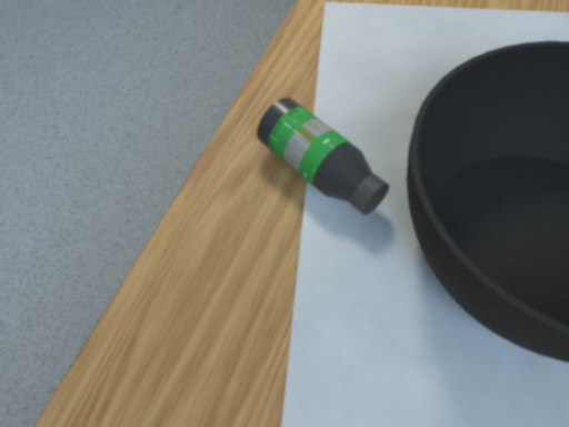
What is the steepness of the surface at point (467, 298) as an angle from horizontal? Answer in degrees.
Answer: Approx. 77 degrees.
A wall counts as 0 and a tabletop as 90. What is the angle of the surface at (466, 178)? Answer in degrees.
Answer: Approx. 90 degrees.
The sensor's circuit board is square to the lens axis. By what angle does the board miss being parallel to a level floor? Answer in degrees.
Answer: Approx. 32 degrees.
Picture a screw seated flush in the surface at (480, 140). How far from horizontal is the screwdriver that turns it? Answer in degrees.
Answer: Approx. 26 degrees.
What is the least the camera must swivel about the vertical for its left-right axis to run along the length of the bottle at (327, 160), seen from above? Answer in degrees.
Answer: Approx. 47 degrees.
